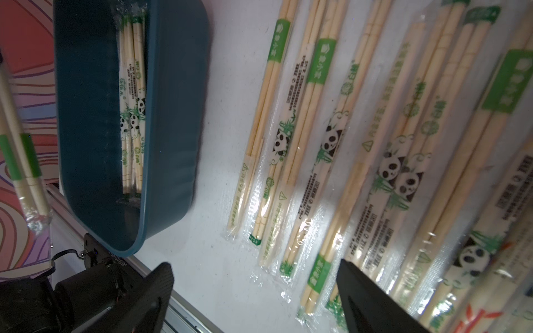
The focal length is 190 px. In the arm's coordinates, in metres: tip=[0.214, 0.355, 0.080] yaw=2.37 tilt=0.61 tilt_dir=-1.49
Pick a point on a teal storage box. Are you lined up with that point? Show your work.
Teal storage box: at (119, 224)
Spot straight below the gripper: (298, 227)
Error right in the image ≈ -0.186 m
Error up in the image ≈ -0.019 m
Image right, in the arm's axes = (cos(yaw), sin(yaw)) = (cos(2.37), sin(2.37)) = (-0.717, 0.697)
Image up, in the arm's axes = (-sin(yaw), cos(yaw)) = (-0.697, -0.717)
Move = error right * image right + error up * image up = -0.186 * (-0.717, 0.697) + (-0.019) * (-0.697, -0.717) = (0.147, -0.116) m
Goal = tip + move = (0.214, 0.355) + (0.147, -0.116) = (0.361, 0.239) m
Distance to move = sqrt(0.147^2 + (-0.116)^2) = 0.187 m
Lined up (within 0.02 m)? 0.187 >= 0.02, so no
